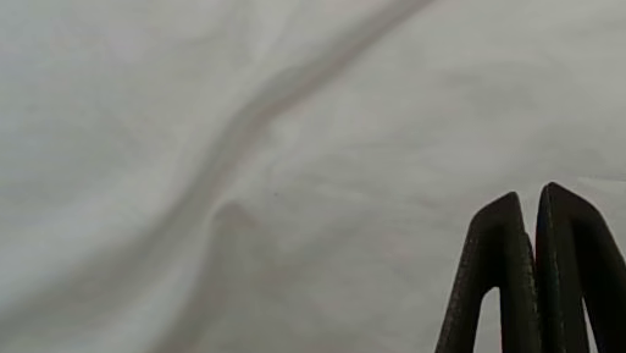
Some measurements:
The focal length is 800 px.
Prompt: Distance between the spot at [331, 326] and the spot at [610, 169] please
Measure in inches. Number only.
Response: 4.9

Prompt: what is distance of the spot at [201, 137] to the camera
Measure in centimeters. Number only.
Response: 31.1

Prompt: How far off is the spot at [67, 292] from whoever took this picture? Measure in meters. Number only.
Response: 0.328

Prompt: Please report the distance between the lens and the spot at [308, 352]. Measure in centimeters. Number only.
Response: 33.5

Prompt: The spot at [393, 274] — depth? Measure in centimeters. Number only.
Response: 29.9

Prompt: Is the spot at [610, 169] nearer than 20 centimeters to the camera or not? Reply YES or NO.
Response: NO

